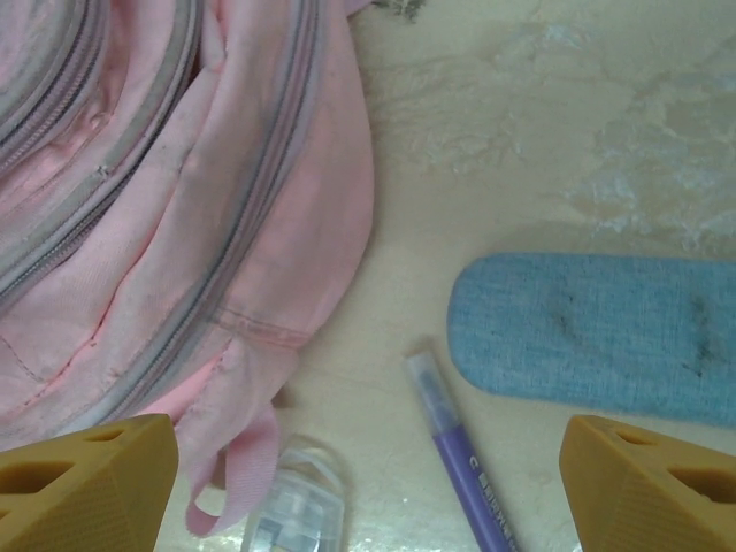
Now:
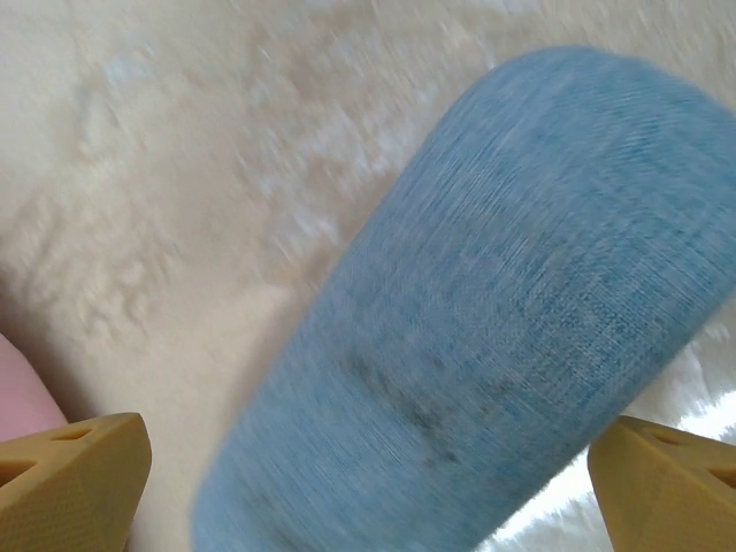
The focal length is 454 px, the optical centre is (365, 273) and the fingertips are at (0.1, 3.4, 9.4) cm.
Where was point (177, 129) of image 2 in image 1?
[573, 89]
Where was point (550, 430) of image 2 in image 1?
out of view
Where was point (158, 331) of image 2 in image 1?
[467, 186]
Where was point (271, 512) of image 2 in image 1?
[569, 304]
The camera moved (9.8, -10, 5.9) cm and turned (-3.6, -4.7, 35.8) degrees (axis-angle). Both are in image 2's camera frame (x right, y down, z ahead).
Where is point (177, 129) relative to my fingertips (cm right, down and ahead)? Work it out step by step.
Same point in image 1: (573, 89)
Lens distortion: small
With the camera's turn undone = (573, 89) rotated by (3.6, 4.7, -35.8) degrees = (457, -55)
Disparity in x = 457 - 177 = 280 px
Pixels from centre = 457 - 365 = 92 px
Depth = (focal length · move right - pixels from centre · move ahead) / disparity = (454 · 9.8 - 92 · 5.9) / 280 = (4449.2 - 542.8) / 280 = 3906.4 / 280 = 14.0 cm
Right of the camera = (x - centre x) · depth / focal length = (177 - 365) · 14.0 / 454 = -5.8 cm
Down from the camera = (y - centre y) · depth / focal length = (129 - 273) · 14.0 / 454 = -4.4 cm
Offset = (right, down, depth) - fingertips = (-5.8, -4.4, 14.0) - (0.1, 3.4, 9.4) = (-5.9, -7.8, 4.6) cm
Between the fingers? no
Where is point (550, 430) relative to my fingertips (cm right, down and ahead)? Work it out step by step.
Same point in image 1: out of view, so can't triangulate
Estimated depth ≈ 8.1 cm
Right of the camera = (x - centre x) · depth / focal length = (550 - 365) · 8.1 / 454 = 3.3 cm
Down from the camera = (y - centre y) · depth / focal length = (430 - 273) · 8.1 / 454 = 2.8 cm
Offset = (right, down, depth) - fingertips = (3.3, 2.8, 8.1) - (0.1, 3.4, 9.4) = (3.2, -0.6, -1.3) cm
Between the fingers? maybe
